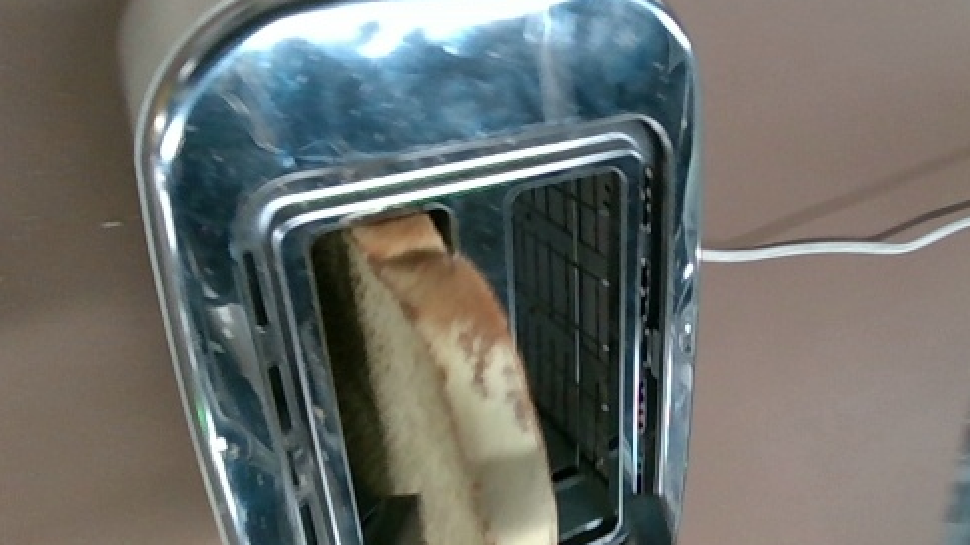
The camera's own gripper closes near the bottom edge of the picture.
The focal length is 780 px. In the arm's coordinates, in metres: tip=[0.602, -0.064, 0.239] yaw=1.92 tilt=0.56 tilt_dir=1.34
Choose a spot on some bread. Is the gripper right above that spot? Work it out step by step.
Bread: pixel (448, 410)
Going straight down, the gripper lands at: (487, 476)
Offset right in the image ≈ -0.005 m
Offset up in the image ≈ 0.016 m
Image right, in the arm's axes = (cos(yaw), sin(yaw)) = (cos(1.92), sin(1.92)) = (-0.342, 0.940)
Image up, in the arm's axes = (-sin(yaw), cos(yaw)) = (-0.940, -0.342)
Move = offset right × image right + offset up × image up = -0.005 × (-0.342, 0.940) + 0.016 × (-0.940, -0.342) = (-0.013, -0.010) m
Target = tip + move = (0.602, -0.064) + (-0.013, -0.010) = (0.589, -0.074) m
Length of the move = √((-0.013)² + (-0.010)²) = 0.016 m
Lined up (within 0.02 m)? 0.016 < 0.02, so yes
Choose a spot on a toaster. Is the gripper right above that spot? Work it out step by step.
Toaster: pixel (414, 70)
Going straight down, the gripper lands at: (487, 476)
Offset right in the image ≈ 0.003 m
Offset up in the image ≈ 0.088 m
Image right, in the arm's axes = (cos(yaw), sin(yaw)) = (cos(1.92), sin(1.92)) = (-0.342, 0.940)
Image up, in the arm's axes = (-sin(yaw), cos(yaw)) = (-0.940, -0.342)
Move = offset right × image right + offset up × image up = 0.003 × (-0.342, 0.940) + 0.088 × (-0.940, -0.342) = (-0.084, -0.027) m
Target = tip + move = (0.602, -0.064) + (-0.084, -0.027) = (0.518, -0.091) m
Length of the move = √((-0.084)² + (-0.027)²) = 0.088 m
Lined up (within 0.02 m)? 0.088 ≥ 0.02, so no
